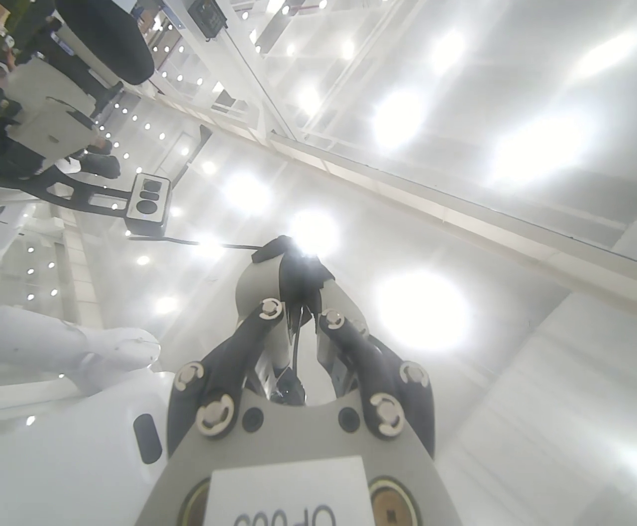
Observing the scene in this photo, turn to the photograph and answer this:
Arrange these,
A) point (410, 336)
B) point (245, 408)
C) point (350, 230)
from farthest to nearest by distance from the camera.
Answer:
point (350, 230) > point (410, 336) > point (245, 408)

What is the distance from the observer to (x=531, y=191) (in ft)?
6.55

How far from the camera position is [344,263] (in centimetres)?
292.1

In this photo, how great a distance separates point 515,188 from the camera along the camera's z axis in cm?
204.8

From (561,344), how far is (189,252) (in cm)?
517.6

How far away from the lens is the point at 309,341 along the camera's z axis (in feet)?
8.53

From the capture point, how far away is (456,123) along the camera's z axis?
267.0 centimetres

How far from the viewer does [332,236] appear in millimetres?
3122

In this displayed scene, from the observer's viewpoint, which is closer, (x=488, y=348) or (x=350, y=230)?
(x=488, y=348)

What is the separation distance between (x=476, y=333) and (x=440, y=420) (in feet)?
2.73

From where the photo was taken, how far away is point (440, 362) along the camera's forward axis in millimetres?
2125

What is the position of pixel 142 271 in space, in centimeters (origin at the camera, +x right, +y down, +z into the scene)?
(-354.1, 22.4, 480.2)

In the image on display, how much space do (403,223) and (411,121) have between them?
1.32 m

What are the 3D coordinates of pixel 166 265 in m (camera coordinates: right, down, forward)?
(-2.926, 0.092, 4.661)

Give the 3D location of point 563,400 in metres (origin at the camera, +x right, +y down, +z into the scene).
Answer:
(1.616, 0.876, 1.395)

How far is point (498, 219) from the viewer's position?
1.83 meters

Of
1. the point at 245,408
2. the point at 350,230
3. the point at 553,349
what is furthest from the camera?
the point at 350,230

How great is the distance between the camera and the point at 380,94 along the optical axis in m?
3.11

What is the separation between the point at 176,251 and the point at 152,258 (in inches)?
26.04

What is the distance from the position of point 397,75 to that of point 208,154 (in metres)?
4.23

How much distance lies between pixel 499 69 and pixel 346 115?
6.008ft

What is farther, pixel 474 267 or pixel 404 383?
pixel 474 267

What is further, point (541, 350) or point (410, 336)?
point (410, 336)
